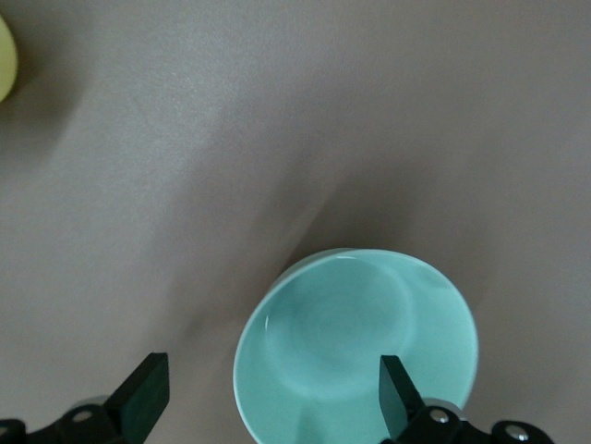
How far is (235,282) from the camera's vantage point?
18.7 cm

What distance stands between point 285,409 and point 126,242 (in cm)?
11.9

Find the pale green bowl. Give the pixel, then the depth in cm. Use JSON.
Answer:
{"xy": [356, 342], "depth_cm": 20.3}

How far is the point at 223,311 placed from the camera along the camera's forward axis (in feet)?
0.622

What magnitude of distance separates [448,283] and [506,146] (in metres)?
0.086

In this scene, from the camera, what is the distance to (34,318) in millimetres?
177

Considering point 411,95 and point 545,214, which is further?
point 545,214

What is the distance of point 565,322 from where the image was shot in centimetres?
22.1

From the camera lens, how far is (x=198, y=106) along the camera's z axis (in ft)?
0.549

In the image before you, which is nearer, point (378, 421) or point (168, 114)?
point (168, 114)

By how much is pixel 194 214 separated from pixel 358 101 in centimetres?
9.9

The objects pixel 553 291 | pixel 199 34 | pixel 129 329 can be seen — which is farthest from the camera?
pixel 553 291

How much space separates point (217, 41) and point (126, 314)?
0.141 m

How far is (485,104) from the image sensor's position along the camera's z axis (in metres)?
0.186

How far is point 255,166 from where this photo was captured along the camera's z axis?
0.579 feet

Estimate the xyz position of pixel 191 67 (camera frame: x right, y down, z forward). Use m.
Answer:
(-0.049, -0.073, 0.163)

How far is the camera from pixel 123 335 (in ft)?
0.607

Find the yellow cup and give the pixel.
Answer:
(4, 55)

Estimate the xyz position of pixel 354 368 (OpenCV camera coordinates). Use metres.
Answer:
(0.032, 0.082, 0.205)
